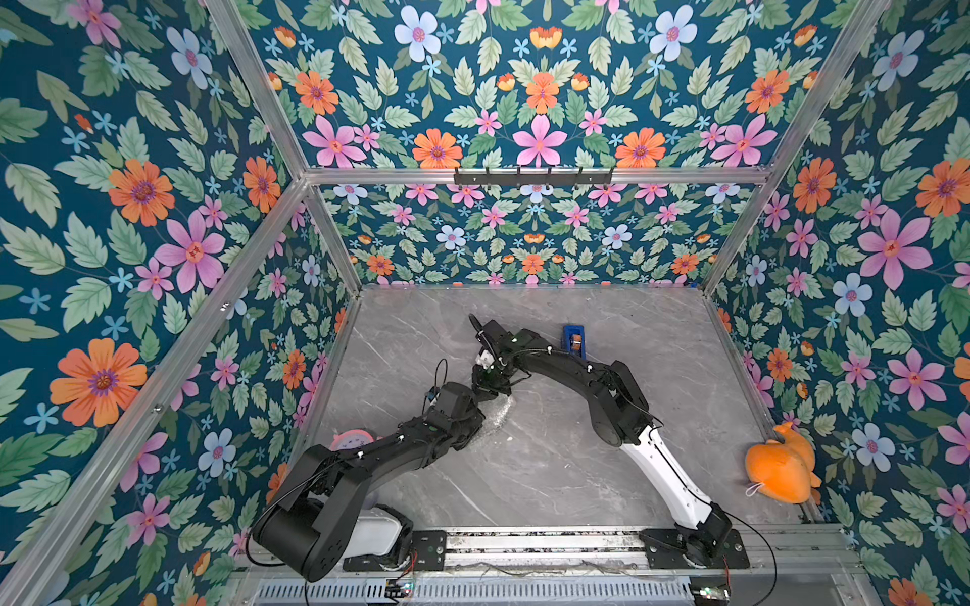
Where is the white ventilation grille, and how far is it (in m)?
(271, 590), 0.713 m
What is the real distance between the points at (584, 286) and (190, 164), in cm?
102.3
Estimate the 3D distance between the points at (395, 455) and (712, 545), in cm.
56.0
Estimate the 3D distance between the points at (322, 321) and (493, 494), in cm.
69.5
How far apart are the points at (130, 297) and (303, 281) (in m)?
0.45
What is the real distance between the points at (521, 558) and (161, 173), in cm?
93.4
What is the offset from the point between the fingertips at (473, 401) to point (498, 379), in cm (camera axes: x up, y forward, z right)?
7.1, -9.1, 6.8
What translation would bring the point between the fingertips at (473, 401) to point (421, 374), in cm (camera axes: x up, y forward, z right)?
5.9, 6.4, -15.1
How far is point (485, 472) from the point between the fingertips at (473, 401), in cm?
18.1
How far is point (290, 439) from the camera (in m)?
0.93
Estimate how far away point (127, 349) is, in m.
0.54
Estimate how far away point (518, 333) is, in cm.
80.4
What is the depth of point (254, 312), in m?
0.81
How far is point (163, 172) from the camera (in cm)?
60.0
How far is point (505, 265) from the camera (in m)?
1.21
